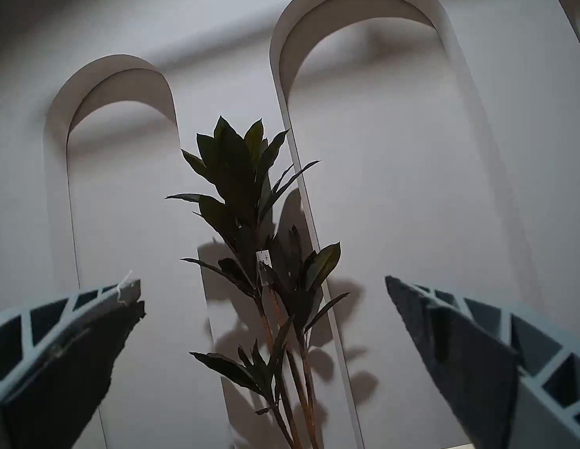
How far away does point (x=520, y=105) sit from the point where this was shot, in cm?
142 cm
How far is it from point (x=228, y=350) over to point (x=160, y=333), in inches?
17 in
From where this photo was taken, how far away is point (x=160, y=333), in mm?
1846 mm
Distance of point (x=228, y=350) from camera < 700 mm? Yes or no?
no
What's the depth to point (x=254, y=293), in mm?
1450 mm
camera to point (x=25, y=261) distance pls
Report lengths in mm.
1808 mm
